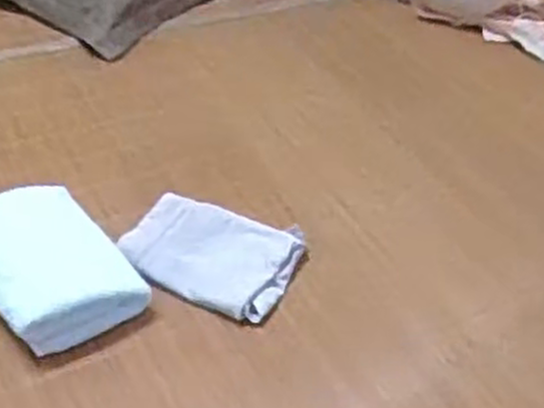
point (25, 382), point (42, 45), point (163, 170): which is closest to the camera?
point (25, 382)

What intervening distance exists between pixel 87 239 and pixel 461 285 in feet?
1.29

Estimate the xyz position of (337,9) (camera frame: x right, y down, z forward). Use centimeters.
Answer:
(11.4, -31.7, 133.0)

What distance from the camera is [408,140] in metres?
1.10

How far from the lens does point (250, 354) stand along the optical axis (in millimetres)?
708

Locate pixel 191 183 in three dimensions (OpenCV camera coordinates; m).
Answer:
(-0.094, -0.022, 0.956)

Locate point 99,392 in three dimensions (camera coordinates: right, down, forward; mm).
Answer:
(-149, 165, 676)

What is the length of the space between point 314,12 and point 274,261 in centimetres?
66.5

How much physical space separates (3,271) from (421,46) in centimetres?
78.0

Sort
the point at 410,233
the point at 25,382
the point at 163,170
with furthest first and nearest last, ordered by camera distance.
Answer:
the point at 163,170, the point at 410,233, the point at 25,382

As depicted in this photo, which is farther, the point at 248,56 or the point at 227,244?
the point at 248,56

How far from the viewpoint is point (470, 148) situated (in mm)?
1068

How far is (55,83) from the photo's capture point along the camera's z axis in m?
1.12

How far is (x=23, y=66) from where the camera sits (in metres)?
1.16

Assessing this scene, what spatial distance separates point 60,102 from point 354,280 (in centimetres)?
50.3

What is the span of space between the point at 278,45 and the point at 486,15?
34.2 cm

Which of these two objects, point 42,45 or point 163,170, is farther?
point 42,45

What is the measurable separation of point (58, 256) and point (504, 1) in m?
0.90

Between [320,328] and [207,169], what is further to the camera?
[207,169]

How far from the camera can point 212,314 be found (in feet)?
2.40

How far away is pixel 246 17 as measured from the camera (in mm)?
1295

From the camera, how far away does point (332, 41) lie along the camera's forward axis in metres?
1.27

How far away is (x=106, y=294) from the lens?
71.7cm
